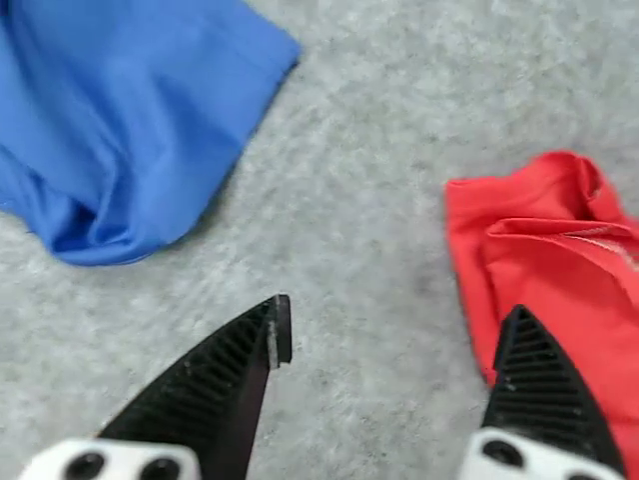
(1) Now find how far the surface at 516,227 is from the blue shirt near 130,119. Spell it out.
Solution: One hundred eighty-one millimetres
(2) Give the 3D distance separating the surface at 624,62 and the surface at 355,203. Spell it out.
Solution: One hundred forty-five millimetres
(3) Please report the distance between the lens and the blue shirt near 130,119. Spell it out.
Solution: One hundred ninety-nine millimetres
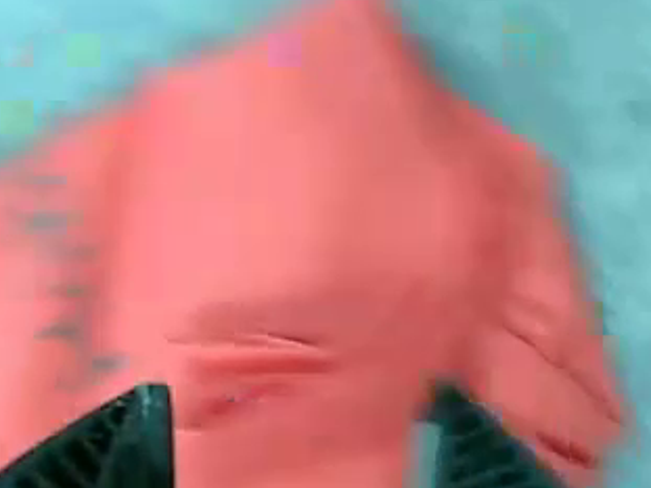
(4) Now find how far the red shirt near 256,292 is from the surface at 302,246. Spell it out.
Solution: Fifteen millimetres
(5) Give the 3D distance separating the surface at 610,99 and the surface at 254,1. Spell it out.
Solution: Eighty-nine millimetres
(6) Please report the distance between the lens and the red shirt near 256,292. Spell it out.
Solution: Two hundred sixteen millimetres
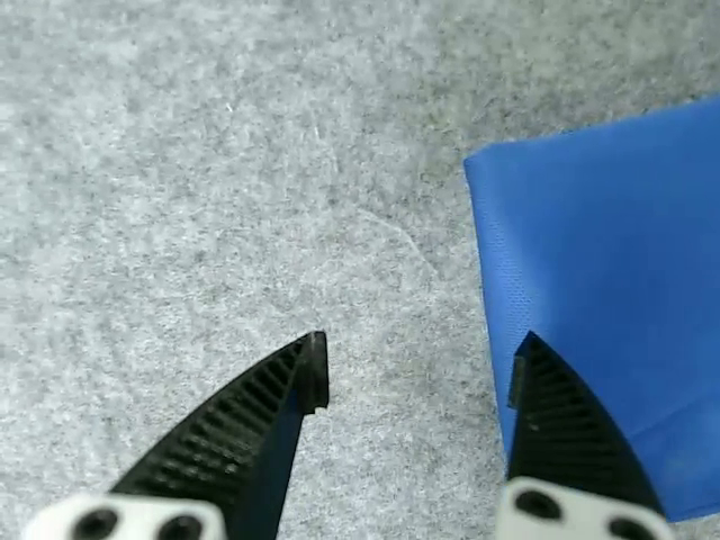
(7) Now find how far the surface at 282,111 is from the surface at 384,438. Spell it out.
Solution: One hundred twenty-seven millimetres
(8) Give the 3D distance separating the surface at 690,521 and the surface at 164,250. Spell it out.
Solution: Two hundred thirty-nine millimetres
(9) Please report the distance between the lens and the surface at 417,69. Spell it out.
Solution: One hundred fifty-nine millimetres
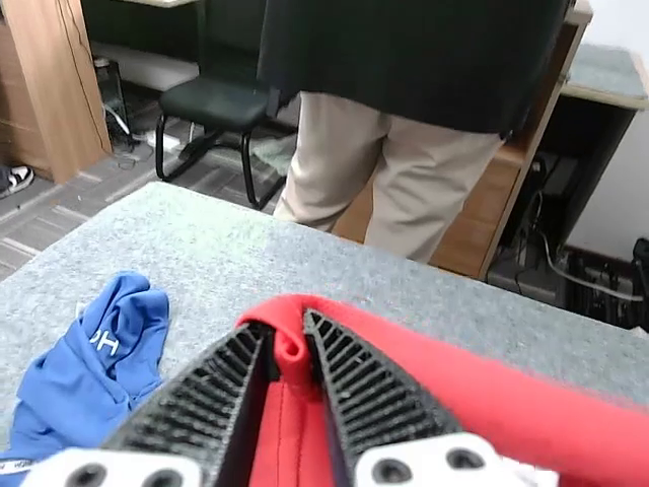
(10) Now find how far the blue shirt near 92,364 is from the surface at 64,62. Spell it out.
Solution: One thousand seven hundred seventy millimetres
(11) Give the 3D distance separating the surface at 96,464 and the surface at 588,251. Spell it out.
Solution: One thousand six hundred fourteen millimetres
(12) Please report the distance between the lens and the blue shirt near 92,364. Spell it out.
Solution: Four hundred thirty-six millimetres
